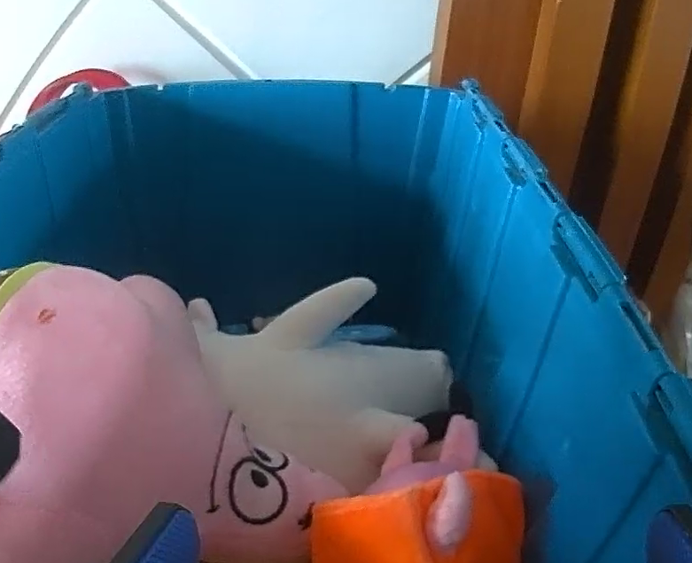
The depth at the spot at pixel [558, 315] is 0.238 m.
The camera is separated from the spot at pixel [499, 196] by 0.345 m.
The estimated depth of the spot at pixel [112, 192] from the camera is 0.540 m.
The camera sees the spot at pixel [444, 311] at a depth of 0.452 m.
The segment joining the spot at pixel [112, 192] and the spot at pixel [96, 20] has a length of 0.311 m.
